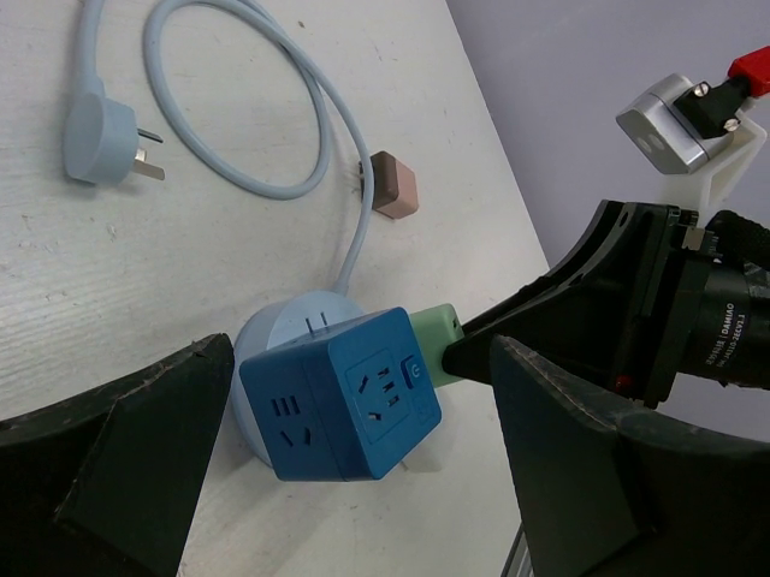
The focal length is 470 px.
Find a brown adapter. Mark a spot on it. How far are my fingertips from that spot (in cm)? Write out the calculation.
Where the fingertips would meet: at (359, 346), depth ≈ 14.9 cm
Brown adapter: at (394, 184), depth ≈ 36.8 cm
Forward = object depth - fingertip depth = 36.8 - 14.9 = 21.9 cm
Right of the fingertips ≈ 1.9 cm
Down from the fingertips ≈ -10.1 cm
Distance = sqrt(forward^2 + right^2 + down^2) = sqrt(21.9^2 + 1.9^2 + (-10.1)^2) = 24.2 cm
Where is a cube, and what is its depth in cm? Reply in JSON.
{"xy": [343, 409], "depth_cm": 18.1}
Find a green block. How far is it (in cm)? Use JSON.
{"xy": [436, 343], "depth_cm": 25.1}
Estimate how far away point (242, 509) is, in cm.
22.9
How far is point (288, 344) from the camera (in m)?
0.213
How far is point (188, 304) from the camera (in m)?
0.235
